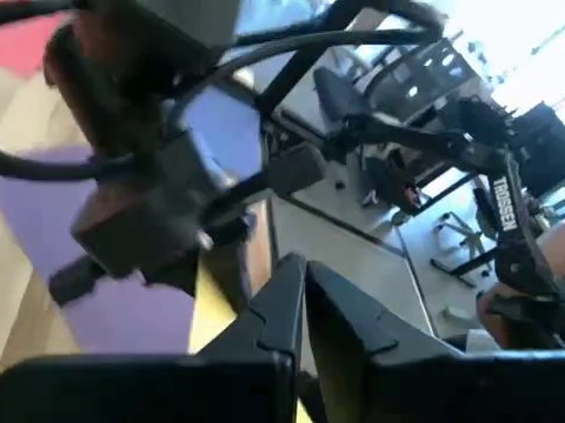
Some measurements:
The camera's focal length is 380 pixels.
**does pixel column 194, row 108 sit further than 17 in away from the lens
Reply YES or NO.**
YES

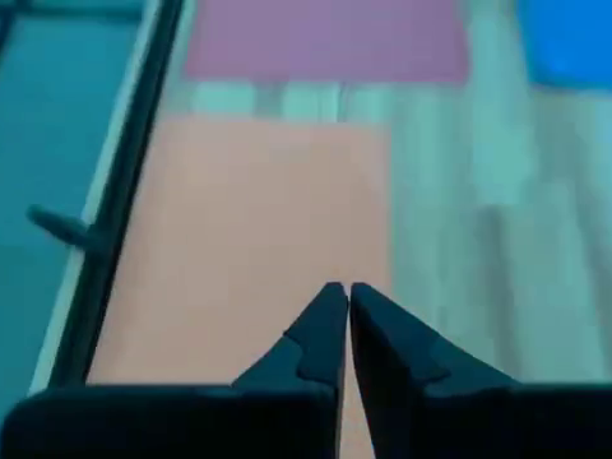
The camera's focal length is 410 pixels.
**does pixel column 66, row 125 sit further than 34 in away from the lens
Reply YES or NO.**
YES

